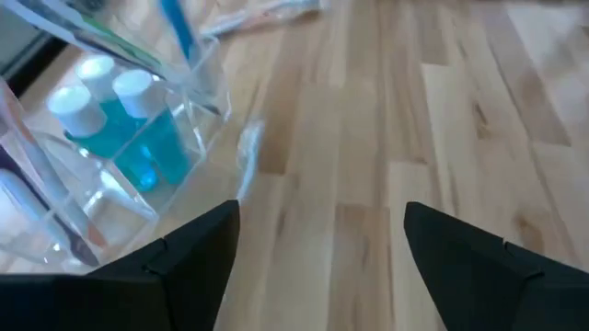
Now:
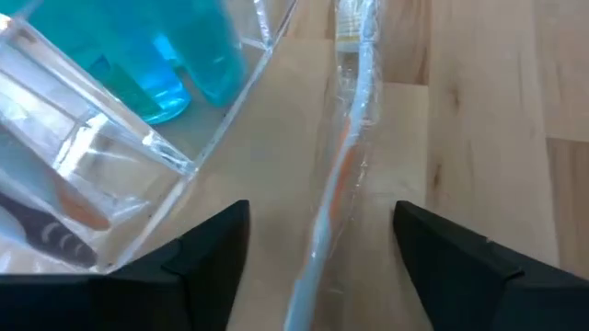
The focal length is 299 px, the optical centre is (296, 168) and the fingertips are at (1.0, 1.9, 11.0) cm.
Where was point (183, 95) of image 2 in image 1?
[153, 177]
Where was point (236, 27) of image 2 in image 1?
[185, 141]
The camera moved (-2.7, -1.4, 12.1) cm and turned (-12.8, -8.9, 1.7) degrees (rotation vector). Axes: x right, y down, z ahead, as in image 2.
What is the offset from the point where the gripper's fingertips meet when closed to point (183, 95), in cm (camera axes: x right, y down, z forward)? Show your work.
Match in image 1: (153, 177)
Lens distortion: small, but the shift is too small to rely on once the turn is undone
Depth: about 12.4 cm
Right of the camera = (x - centre x) * depth / focal length = (183 - 296) * 12.4 / 299 = -4.7 cm
Down from the camera = (y - centre y) * depth / focal length = (95 - 168) * 12.4 / 299 = -3.0 cm
Offset = (right, down, depth) - fingertips = (-4.7, -3.0, 12.4) - (1.0, 1.9, 11.0) = (-5.7, -4.9, 1.4) cm
If I closed now, would that point be between the fingertips? no
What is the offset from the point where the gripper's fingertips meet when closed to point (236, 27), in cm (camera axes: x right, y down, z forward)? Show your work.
Match in image 1: (185, 141)
Lens distortion: small
Without the rotation = (185, 141) rotated by (12.8, 8.9, -1.7) degrees = (230, 77)
Disparity in y = 77 - 27 = 50 px
Pixels from centre = 77 - 168 = -91 px
Depth = (focal length * move down - pixels from centre * move ahead) / disparity = (299 * (-1.4) - (-91) * 12.1) / 50 = (-418.6 - (-1101.1)) / 50 = 682.5 / 50 = 13.7 cm
Right of the camera = (x - centre x) * depth / focal length = (236 - 296) * 13.7 / 299 = -2.7 cm
Down from the camera = (y - centre y) * depth / focal length = (27 - 168) * 13.7 / 299 = -6.5 cm
Offset = (right, down, depth) - fingertips = (-2.7, -6.5, 13.7) - (1.0, 1.9, 11.0) = (-3.7, -8.4, 2.7) cm
If I closed now, would that point be between the fingertips? no
